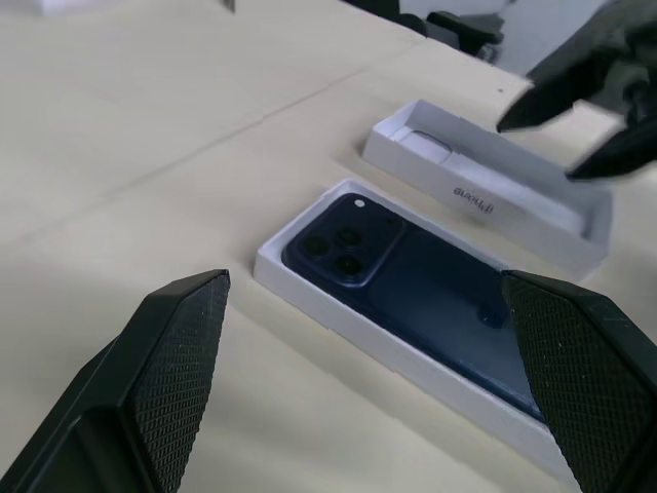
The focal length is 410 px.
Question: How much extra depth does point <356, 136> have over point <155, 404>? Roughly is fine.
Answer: 28 centimetres

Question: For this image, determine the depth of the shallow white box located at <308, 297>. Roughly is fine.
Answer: 19 centimetres

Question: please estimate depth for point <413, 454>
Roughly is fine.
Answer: 16 centimetres

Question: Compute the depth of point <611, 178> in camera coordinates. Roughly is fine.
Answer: 21 centimetres

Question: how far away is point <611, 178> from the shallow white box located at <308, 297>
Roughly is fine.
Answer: 17 centimetres

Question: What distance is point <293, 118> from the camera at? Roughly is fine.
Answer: 34 centimetres

